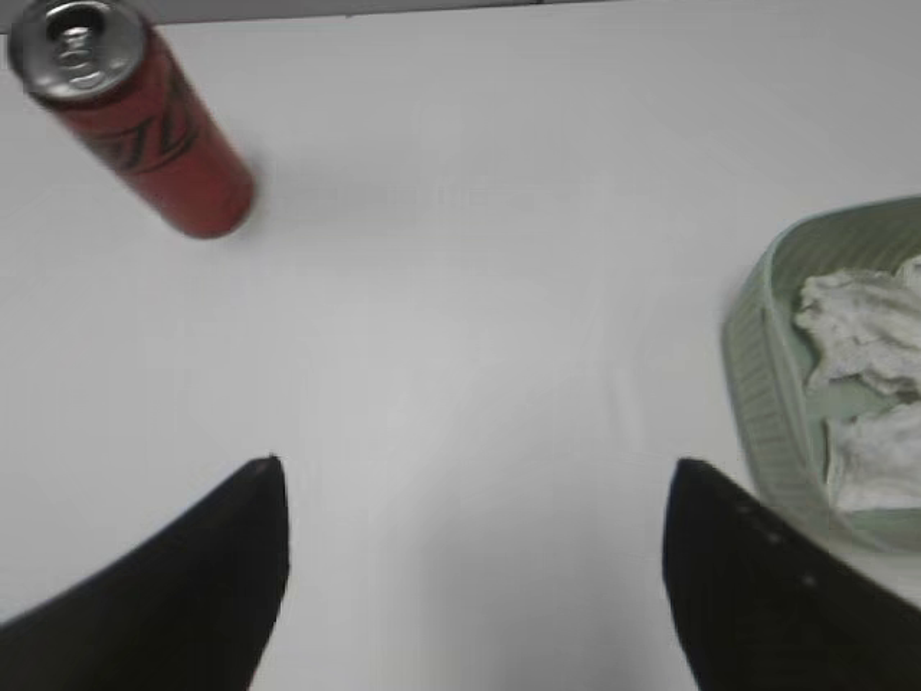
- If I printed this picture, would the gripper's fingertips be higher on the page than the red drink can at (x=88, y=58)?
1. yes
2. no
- 2
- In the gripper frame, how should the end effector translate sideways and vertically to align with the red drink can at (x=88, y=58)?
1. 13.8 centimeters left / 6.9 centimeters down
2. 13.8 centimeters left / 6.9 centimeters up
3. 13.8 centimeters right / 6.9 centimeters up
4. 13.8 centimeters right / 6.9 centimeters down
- 2
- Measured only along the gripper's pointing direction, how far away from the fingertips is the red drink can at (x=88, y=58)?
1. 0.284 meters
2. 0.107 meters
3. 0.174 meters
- 3
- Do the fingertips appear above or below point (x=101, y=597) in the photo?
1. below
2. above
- 2
